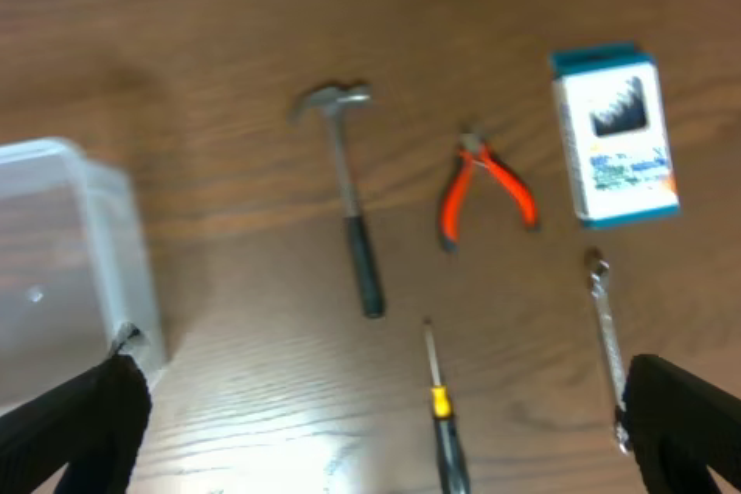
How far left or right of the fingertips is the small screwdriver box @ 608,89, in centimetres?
Roughly 18.0 centimetres right for the small screwdriver box @ 608,89.
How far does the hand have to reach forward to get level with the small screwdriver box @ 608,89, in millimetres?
335 millimetres.
